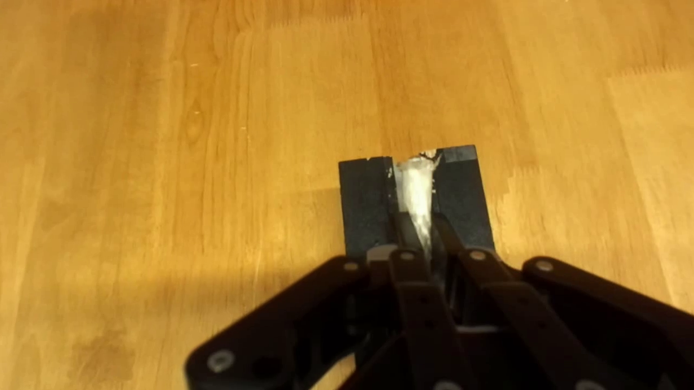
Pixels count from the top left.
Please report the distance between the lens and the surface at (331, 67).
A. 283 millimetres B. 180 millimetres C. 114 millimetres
A

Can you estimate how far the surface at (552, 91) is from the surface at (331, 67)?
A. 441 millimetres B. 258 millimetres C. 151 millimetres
C

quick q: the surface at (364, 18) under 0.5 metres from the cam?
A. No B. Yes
B

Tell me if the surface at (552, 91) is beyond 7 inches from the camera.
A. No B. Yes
B

